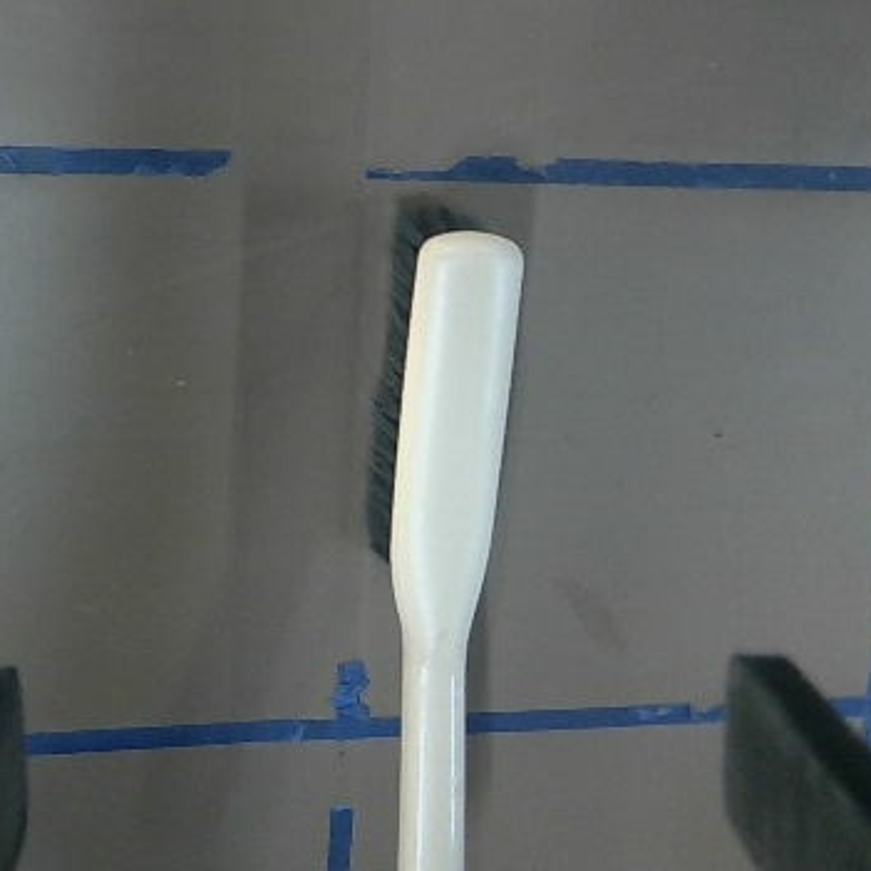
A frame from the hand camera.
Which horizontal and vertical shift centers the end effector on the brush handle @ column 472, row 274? 2.1 inches right, 1.3 inches up
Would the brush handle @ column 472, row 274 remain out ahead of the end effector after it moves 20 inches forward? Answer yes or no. No
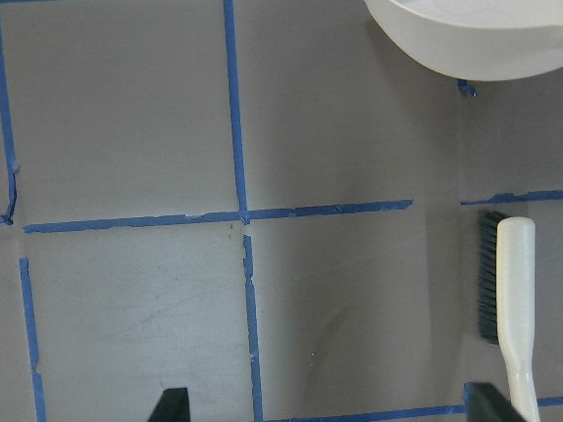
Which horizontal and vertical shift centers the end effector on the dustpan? 5.1 inches right, 7.2 inches up
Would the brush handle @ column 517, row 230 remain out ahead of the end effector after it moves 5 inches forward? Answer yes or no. Yes
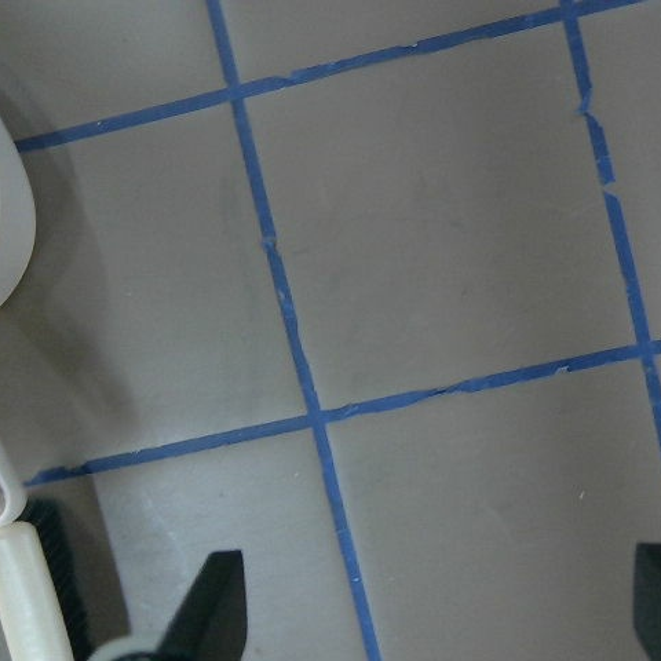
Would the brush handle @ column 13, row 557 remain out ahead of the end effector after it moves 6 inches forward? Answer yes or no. Yes
